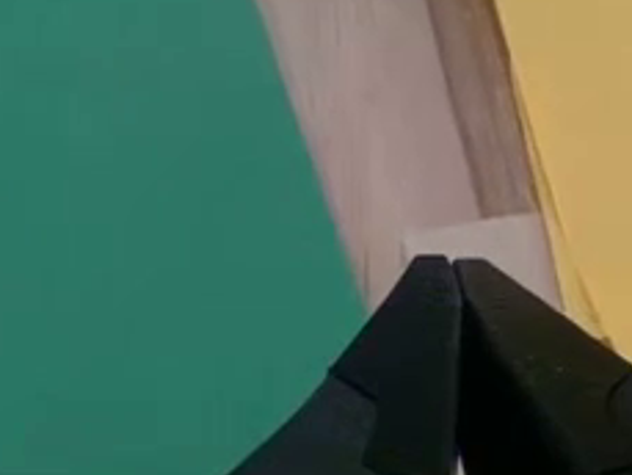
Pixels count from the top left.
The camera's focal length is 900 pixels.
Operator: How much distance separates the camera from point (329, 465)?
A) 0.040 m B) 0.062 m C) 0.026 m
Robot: B) 0.062 m
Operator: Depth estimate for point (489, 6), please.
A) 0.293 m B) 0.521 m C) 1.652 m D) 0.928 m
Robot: A) 0.293 m
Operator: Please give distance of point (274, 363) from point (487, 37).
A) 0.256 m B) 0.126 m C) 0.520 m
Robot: B) 0.126 m
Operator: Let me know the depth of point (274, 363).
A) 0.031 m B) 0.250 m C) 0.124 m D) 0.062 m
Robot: B) 0.250 m
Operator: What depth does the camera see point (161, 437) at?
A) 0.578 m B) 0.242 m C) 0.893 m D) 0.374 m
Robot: B) 0.242 m
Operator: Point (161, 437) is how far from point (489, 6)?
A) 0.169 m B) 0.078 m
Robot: A) 0.169 m
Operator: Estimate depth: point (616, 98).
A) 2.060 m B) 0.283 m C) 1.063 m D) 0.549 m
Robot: B) 0.283 m
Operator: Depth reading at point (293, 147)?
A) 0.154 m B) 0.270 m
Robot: B) 0.270 m
